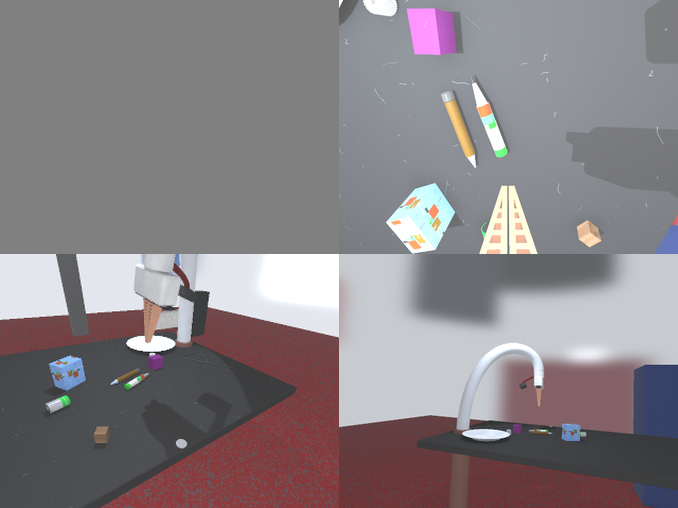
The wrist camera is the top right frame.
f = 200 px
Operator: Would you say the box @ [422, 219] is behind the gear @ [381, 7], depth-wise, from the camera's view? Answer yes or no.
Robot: yes
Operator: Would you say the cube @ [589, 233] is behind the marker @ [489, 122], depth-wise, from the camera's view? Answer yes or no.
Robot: yes
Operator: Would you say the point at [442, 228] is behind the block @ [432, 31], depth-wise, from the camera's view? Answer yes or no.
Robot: yes
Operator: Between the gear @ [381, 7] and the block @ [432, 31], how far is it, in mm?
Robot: 76 millimeters
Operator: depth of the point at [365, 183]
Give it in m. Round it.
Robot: 0.39 meters
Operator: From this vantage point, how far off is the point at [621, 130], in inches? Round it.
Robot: 10 inches
